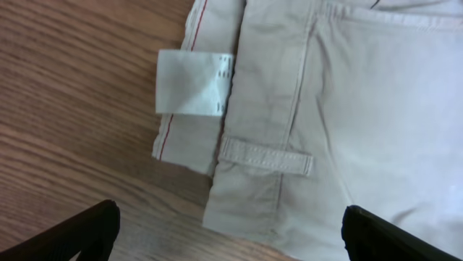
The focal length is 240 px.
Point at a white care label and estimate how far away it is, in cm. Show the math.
Position in the image: (195, 72)
Endpoints: (156, 81), (230, 85)
Apparent size = √((230 - 156)² + (85 - 81)²) = 74 px
Physical size ≈ 5.6 cm
Depth = focal length · physical size / apparent size = 240 · 5.6 / 74 = 18.2 cm
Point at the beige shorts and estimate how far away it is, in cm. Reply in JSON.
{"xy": [341, 138], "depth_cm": 19.0}
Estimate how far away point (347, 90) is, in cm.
18.9
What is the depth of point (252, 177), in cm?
18.5
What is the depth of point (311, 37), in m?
0.19
